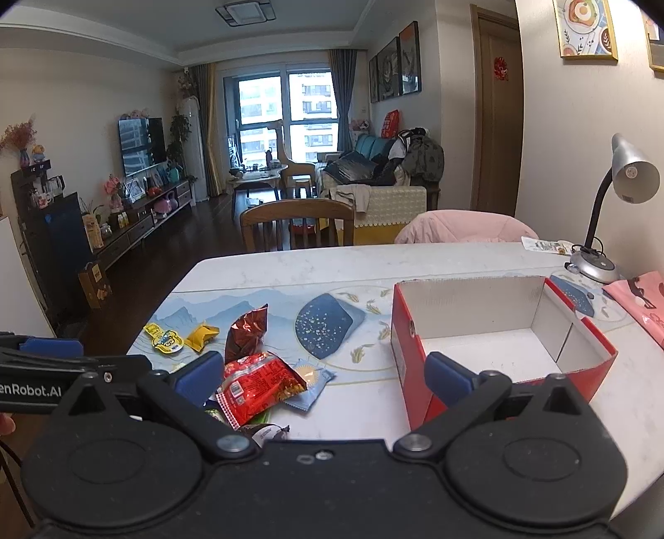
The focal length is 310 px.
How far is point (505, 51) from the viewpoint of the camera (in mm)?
1660

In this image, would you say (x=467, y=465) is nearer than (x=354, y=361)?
Yes

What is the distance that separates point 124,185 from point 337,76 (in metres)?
3.413

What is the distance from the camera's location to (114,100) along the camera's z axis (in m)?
2.450

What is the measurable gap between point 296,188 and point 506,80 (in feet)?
10.940

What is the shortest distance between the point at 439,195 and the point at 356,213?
2.263 feet

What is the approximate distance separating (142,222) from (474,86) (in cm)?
336.5

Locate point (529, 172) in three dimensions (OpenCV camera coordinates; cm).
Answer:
(91.2, -49.6, 110.6)

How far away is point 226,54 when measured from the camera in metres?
3.377

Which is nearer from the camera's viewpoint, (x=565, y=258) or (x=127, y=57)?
(x=565, y=258)

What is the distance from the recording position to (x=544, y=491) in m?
0.035

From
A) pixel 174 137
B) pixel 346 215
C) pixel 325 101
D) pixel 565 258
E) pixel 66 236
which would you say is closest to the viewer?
pixel 565 258

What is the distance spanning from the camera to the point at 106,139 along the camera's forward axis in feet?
8.010

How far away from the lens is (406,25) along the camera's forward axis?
2.050 meters

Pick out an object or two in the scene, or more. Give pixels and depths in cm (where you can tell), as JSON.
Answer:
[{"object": "red packet", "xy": [259, 384], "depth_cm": 36.2}, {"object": "pink bag", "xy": [639, 303]}, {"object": "dark red foil bag", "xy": [247, 332], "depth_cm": 43.3}, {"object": "silver desk lamp", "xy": [627, 166]}, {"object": "red cardboard box", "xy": [490, 332], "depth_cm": 48.1}]

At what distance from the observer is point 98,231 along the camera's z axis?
2091mm

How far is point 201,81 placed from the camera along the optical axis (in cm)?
381.8

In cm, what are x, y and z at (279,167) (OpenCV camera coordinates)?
(-65.1, -159.0, 402.8)
